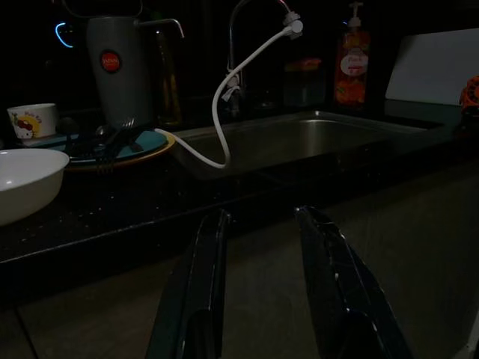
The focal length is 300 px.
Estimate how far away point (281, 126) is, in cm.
87.1
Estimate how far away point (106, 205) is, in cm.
33.9
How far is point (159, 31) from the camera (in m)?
0.690
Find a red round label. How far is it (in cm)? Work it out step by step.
Position in the image: (110, 63)
Endpoints: (100, 61), (120, 61)
Apparent size = 120 - 100 = 20 px
Physical size ≈ 3.9 cm
Distance = focal length · physical size / apparent size = 300 · 3.9 / 20 = 58.5 cm
